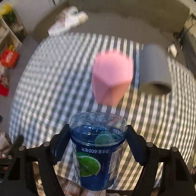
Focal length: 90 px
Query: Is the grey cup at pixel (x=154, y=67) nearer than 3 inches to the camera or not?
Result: No
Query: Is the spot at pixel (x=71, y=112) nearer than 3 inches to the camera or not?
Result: No
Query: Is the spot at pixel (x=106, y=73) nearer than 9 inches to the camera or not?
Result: Yes
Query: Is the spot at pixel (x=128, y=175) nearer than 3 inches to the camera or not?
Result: No
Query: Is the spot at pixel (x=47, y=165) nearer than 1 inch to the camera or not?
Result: No
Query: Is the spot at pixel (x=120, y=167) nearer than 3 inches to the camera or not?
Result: No
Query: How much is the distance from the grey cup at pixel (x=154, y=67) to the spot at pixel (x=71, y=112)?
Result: 7.4 inches
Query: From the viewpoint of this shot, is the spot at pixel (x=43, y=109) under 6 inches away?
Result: No
